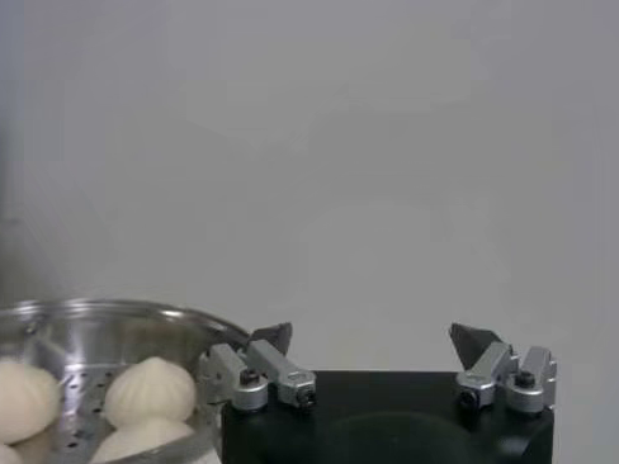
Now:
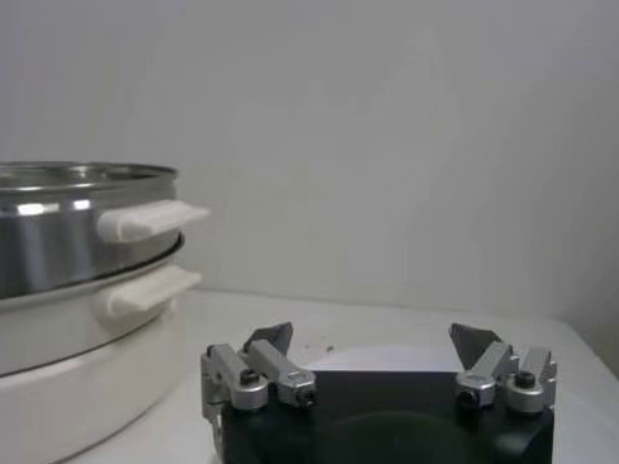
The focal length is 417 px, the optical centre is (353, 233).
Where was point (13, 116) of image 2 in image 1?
[170, 217]
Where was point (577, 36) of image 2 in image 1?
out of view
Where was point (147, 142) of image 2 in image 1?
[274, 268]
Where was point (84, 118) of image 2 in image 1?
[224, 231]
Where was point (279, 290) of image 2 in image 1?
out of view
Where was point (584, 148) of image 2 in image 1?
out of view
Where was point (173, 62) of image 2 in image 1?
[315, 191]
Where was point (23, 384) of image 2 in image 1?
out of view
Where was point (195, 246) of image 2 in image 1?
hidden
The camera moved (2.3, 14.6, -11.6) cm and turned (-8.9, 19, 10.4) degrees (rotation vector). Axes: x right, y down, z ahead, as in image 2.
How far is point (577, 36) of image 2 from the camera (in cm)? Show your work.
Same point in image 1: out of view, so can't triangulate
Depth by eye ≈ 54.5 cm
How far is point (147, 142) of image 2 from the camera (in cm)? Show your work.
Same point in image 1: (274, 268)
Lens distortion: small
Corrected for the turn = (274, 268) rotated by (8.9, -19, -10.4) degrees = (119, 232)
Disparity in y = 232 - 142 = 90 px
Pixels from centre = 232 - 233 = -1 px
Depth = (focal length * move down - pixels from centre * move ahead) / disparity = (417 * 14.6 - (-1) * (-11.6)) / 90 = (6088.2 - 11.6) / 90 = 6076.6 / 90 = 67.5 cm
